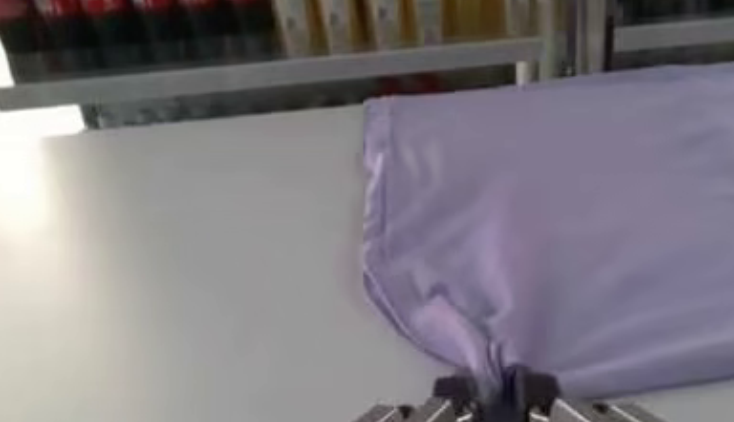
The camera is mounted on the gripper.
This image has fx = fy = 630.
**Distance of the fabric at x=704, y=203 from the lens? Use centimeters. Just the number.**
33.3

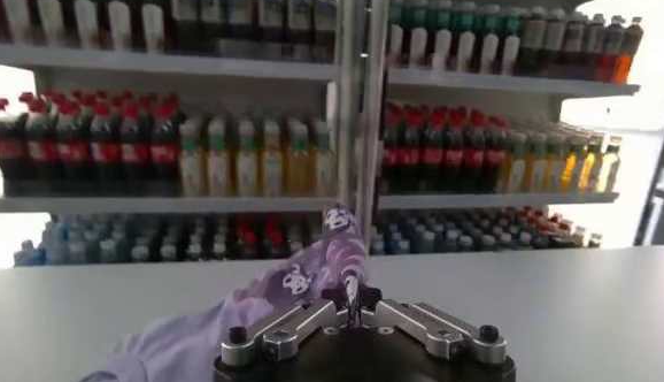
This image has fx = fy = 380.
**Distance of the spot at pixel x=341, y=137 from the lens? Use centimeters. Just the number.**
106.6

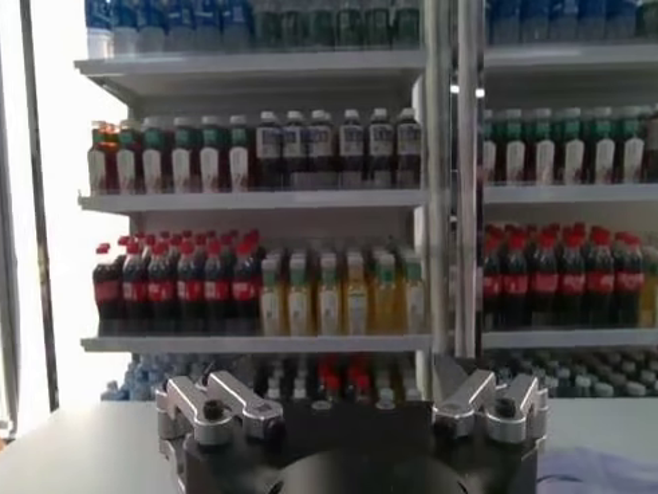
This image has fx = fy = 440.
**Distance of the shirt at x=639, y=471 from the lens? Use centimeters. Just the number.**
40.0

